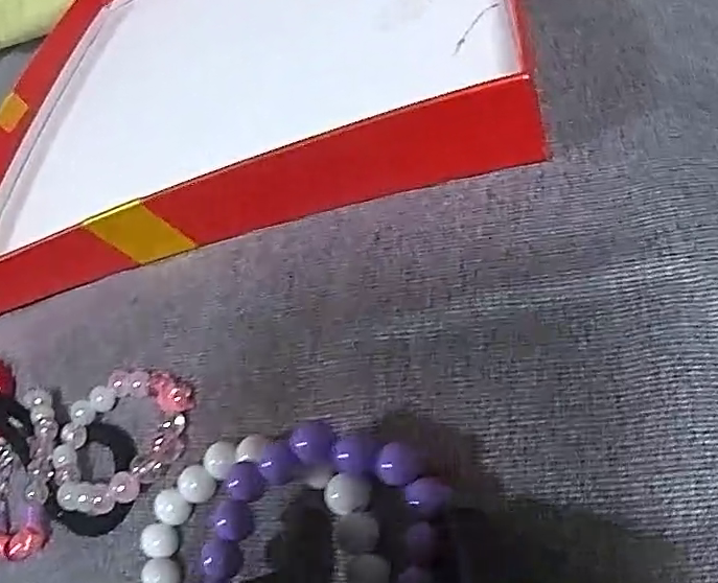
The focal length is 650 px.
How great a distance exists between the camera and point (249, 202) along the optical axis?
18.5 cm

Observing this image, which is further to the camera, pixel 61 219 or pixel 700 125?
pixel 61 219

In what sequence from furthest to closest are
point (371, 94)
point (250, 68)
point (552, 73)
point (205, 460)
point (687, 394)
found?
point (250, 68), point (371, 94), point (552, 73), point (205, 460), point (687, 394)

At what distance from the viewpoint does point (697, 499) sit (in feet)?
0.35

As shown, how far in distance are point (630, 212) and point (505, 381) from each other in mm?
54

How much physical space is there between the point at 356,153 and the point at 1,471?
162 mm

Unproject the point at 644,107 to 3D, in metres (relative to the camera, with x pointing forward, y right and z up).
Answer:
(0.167, 0.081, 0.055)

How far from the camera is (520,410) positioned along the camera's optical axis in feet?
0.44

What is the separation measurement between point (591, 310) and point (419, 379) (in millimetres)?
43

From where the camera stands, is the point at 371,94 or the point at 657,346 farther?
the point at 371,94

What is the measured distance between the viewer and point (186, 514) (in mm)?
151

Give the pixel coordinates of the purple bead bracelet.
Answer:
(316,542)

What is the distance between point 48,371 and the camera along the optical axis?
21.1 centimetres

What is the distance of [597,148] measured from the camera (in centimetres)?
16.5

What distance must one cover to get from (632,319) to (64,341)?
0.19m

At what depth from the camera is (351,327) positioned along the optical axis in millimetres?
164

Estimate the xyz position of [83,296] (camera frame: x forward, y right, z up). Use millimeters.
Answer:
(224, -103, 0)

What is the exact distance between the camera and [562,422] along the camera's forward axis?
0.13m
